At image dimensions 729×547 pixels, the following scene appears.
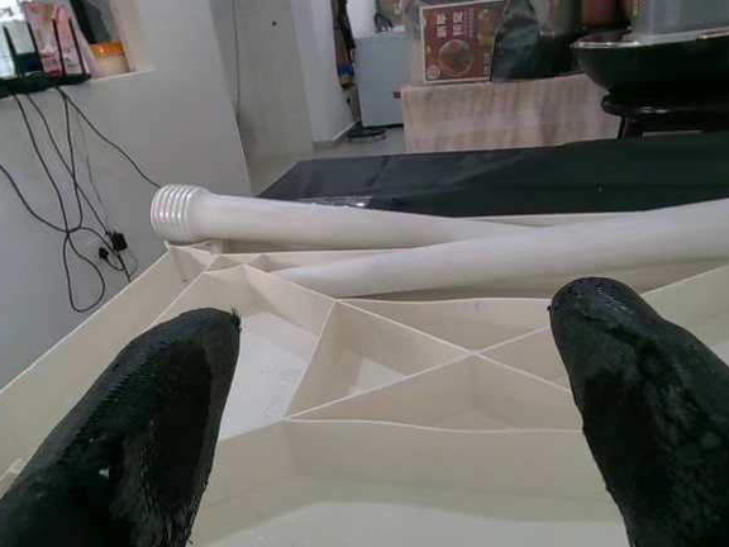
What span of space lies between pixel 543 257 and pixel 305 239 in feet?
0.552

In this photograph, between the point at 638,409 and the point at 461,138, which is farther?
the point at 461,138

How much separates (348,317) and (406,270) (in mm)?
51

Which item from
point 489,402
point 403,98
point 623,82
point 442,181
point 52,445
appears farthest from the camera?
point 403,98

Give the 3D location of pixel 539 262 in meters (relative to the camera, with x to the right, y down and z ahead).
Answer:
(0.103, -0.006, 0.307)

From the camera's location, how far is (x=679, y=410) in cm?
6.7

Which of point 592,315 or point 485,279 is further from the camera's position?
point 485,279

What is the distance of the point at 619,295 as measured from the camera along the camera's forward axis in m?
0.086

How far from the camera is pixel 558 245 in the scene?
12.12 inches

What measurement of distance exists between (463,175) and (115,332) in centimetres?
41.5

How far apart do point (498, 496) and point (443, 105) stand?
1.200m

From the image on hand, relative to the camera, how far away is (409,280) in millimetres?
328

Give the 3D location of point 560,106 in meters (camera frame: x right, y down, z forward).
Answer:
(0.450, -0.381, 1.191)

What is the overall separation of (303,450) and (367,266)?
144 millimetres

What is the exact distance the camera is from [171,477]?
7.2 centimetres

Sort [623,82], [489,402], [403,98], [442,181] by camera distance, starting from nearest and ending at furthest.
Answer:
[489,402]
[442,181]
[623,82]
[403,98]

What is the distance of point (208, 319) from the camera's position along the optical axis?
9.0cm

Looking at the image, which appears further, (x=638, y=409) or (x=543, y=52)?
(x=543, y=52)

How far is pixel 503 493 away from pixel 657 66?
897 millimetres

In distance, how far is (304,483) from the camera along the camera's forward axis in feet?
0.715

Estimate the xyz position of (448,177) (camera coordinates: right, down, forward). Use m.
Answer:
(0.099, -0.110, 0.603)

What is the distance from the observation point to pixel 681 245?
0.290m

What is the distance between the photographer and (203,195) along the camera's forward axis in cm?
41.5
